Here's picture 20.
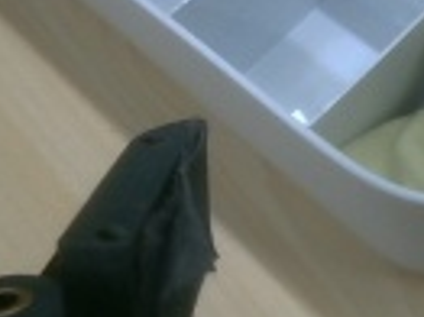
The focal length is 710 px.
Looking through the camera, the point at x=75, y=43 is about 30.1 centimeters away.
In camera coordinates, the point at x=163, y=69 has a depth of 27.6 centimeters.
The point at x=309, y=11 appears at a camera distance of 27.5 centimeters.
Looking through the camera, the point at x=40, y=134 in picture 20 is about 28.5 centimeters away.
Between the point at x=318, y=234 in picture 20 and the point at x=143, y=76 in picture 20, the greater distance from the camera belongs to the point at x=143, y=76 in picture 20.
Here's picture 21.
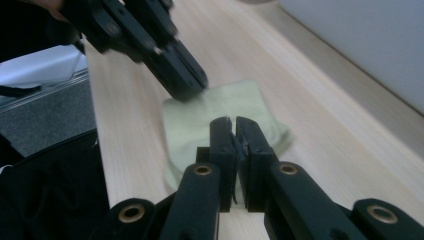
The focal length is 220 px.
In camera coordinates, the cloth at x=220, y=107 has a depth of 19.9 centimeters.
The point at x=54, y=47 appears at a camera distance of 143.7 centimeters.
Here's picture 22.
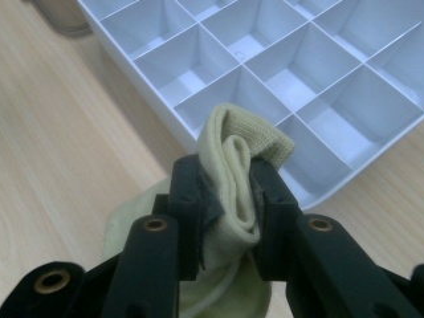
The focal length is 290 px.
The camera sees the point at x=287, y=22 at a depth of 28.5 centimeters.
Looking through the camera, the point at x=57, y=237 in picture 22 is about 24.6 centimeters away.
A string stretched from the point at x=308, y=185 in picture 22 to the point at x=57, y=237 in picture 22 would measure 22.6 centimeters.
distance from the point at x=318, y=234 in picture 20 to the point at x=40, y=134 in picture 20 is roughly 11.7 centimeters
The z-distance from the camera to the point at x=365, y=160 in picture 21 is 15.8 centimeters.
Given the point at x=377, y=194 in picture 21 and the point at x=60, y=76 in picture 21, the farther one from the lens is the point at x=60, y=76 in picture 21.
